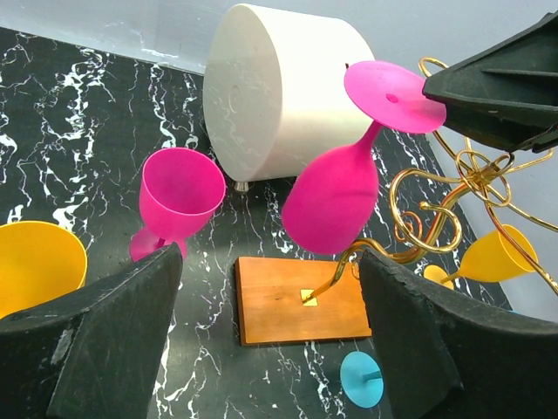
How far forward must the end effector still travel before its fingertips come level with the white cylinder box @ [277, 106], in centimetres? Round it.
27 cm
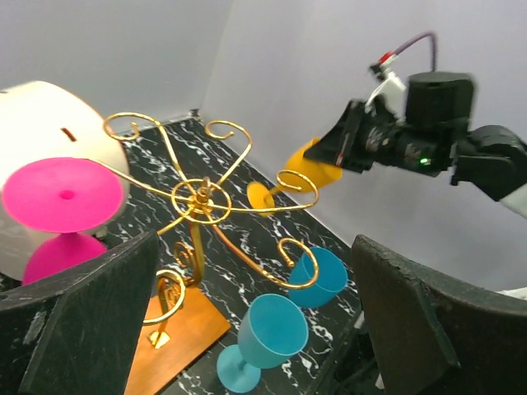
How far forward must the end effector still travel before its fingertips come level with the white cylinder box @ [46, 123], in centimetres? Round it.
25 cm
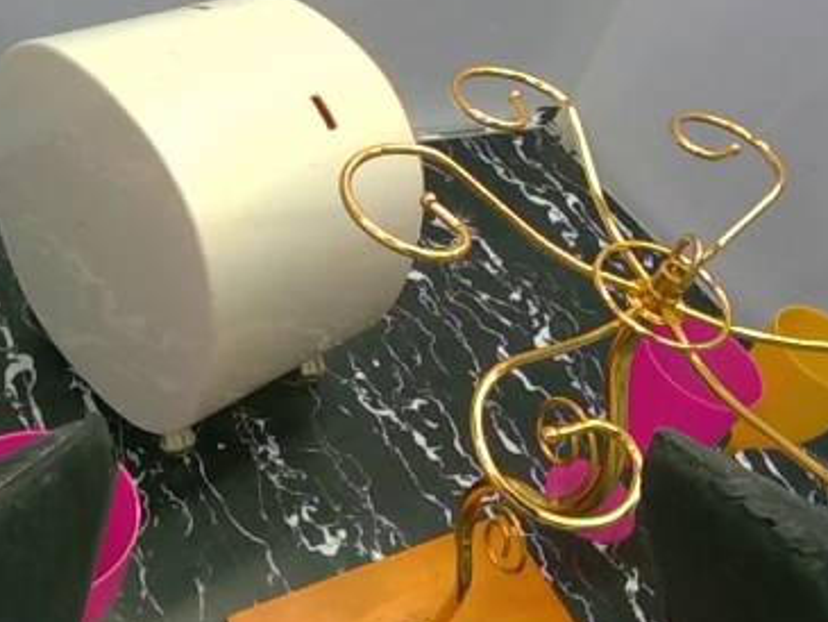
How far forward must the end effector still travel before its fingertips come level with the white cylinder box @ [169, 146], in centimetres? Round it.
27 cm
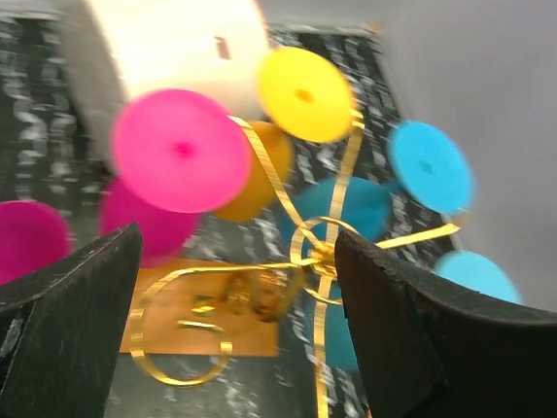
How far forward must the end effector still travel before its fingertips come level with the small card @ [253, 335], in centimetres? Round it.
10 cm
